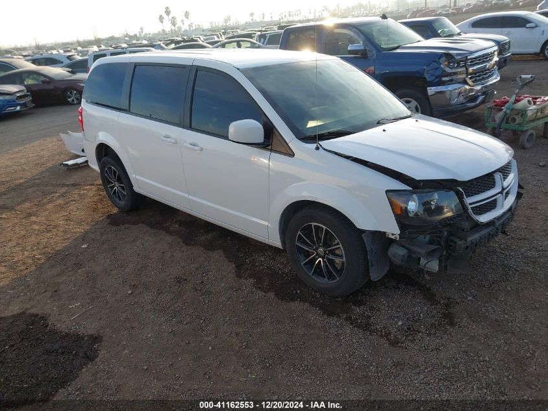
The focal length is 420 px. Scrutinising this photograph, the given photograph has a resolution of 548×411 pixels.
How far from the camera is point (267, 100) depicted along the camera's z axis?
350 cm

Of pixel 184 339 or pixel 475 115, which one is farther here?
pixel 475 115

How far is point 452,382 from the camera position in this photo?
2.58 meters

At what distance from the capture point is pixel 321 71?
414 centimetres

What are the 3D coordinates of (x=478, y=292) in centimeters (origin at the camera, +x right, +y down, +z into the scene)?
(165, 70, 338)

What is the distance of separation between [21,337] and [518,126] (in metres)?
6.80

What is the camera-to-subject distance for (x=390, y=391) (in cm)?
257

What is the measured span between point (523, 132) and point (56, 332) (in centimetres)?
676

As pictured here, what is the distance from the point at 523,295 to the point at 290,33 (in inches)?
295

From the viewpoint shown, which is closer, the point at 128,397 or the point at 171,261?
the point at 128,397

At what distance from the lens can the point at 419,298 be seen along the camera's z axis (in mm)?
3390

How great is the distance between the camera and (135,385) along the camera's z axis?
9.25ft

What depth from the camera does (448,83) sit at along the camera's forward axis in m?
7.11

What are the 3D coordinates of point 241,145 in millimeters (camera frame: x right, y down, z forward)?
(-285, -518, 3633)

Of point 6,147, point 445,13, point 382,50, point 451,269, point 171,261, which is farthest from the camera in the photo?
point 445,13

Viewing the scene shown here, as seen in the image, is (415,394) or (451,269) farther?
(451,269)

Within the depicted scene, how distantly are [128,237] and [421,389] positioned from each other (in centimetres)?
364

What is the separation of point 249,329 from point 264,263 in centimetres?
96

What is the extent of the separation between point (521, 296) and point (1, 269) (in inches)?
199

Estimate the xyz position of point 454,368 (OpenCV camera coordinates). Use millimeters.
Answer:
(1162, 1047, 2690)

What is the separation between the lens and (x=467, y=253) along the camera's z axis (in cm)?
299

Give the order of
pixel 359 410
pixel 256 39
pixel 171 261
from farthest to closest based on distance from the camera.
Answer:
pixel 256 39 → pixel 171 261 → pixel 359 410

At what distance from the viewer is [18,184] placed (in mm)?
7235
